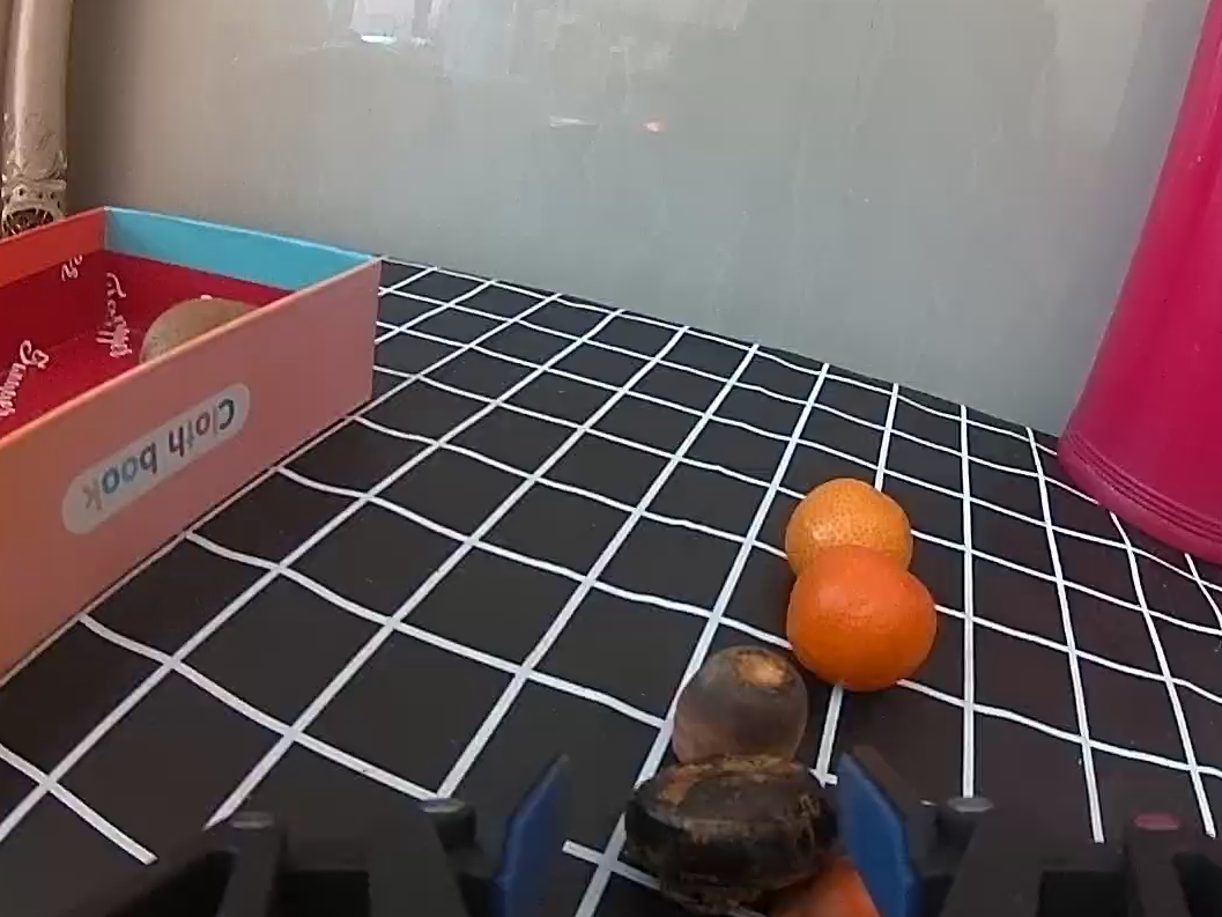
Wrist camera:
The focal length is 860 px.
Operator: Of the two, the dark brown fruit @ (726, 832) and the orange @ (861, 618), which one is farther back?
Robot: orange
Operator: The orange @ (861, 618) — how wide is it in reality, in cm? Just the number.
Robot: 3.9
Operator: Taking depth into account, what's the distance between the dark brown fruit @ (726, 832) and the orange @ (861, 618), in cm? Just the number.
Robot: 8.3
